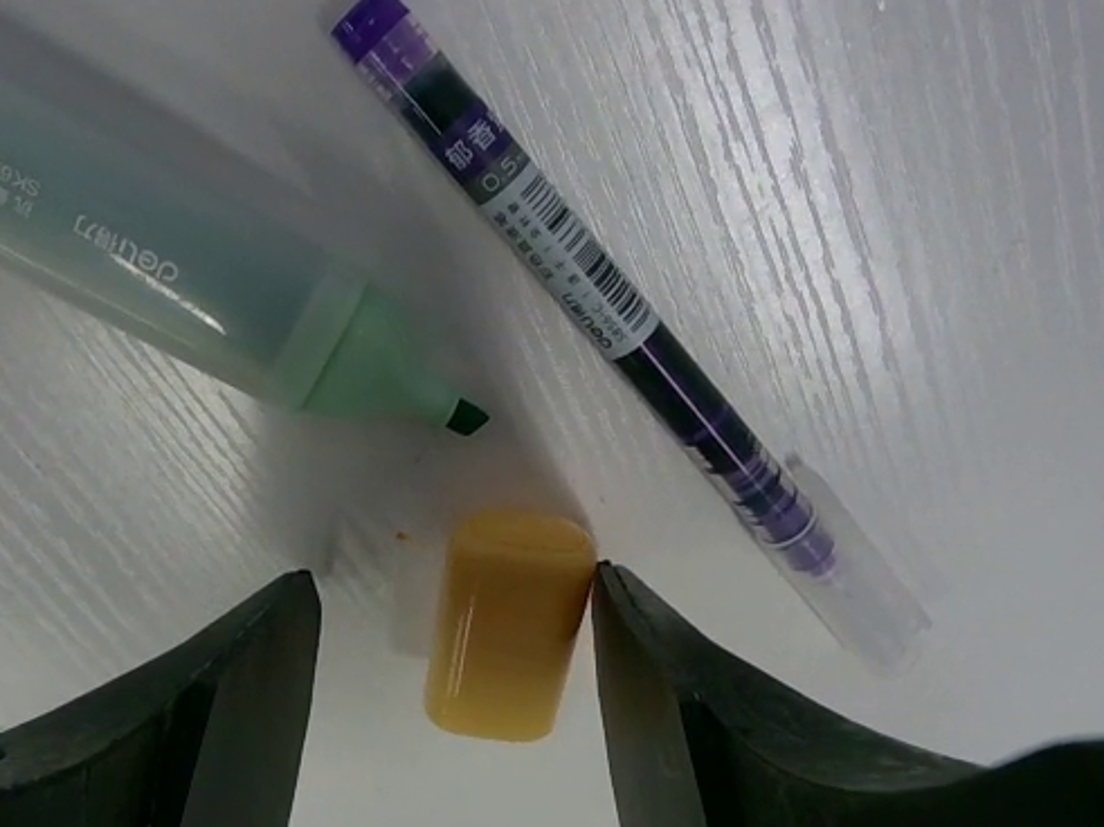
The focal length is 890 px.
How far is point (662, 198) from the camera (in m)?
0.125
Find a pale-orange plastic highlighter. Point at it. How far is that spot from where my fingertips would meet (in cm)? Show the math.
Where the fingertips would meet: pixel (454, 584), depth ~ 14.9 cm
Pale-orange plastic highlighter: pixel (518, 569), depth ~ 13.8 cm
Ahead = object depth - fingertip depth = 13.8 - 14.9 = -1.1 cm
Right of the fingertips ~ 1.0 cm
Down from the fingertips ~ -0.4 cm
Total distance = sqrt(ahead**2 + right**2 + down**2) = sqrt((-1.1)**2 + 1.0**2 + (-0.4)**2) = 1.5 cm
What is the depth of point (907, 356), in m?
0.138
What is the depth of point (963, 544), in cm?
15.5
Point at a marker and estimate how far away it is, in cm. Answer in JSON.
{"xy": [387, 46], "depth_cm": 10.8}
